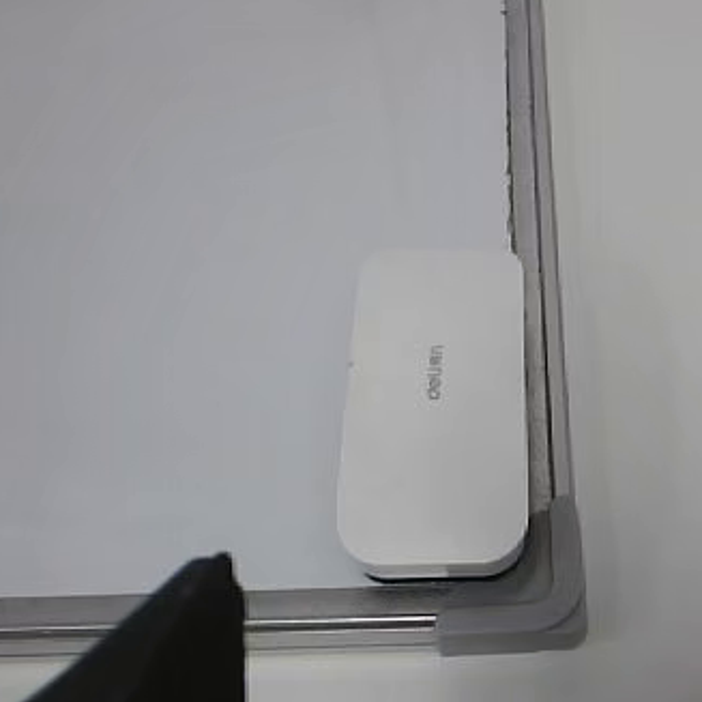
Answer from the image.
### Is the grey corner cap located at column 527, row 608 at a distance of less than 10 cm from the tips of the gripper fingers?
No.

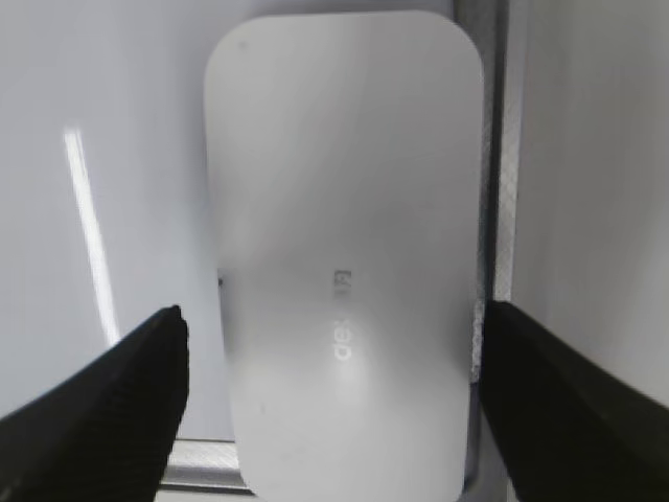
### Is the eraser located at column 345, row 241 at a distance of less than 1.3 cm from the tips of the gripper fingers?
No.

